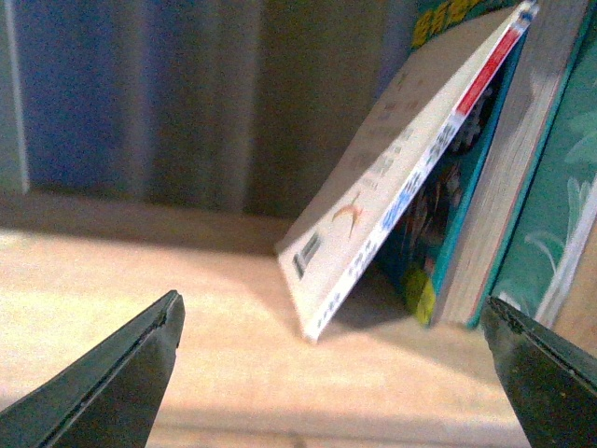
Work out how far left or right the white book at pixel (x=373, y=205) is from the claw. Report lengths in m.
0.04m right.
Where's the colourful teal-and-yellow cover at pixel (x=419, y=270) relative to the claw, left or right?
Right.
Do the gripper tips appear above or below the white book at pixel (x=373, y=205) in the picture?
Below.
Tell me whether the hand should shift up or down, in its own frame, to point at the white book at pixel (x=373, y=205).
Down.
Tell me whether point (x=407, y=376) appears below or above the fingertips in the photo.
Below.
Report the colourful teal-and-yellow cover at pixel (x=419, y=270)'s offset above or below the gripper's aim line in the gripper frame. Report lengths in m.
0.09m down.
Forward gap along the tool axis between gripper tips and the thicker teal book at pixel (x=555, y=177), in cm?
12cm.
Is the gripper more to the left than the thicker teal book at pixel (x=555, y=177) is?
Yes.
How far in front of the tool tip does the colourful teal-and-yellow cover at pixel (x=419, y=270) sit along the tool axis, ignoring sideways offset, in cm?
14cm.
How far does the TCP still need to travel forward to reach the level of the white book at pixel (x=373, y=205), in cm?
12cm.
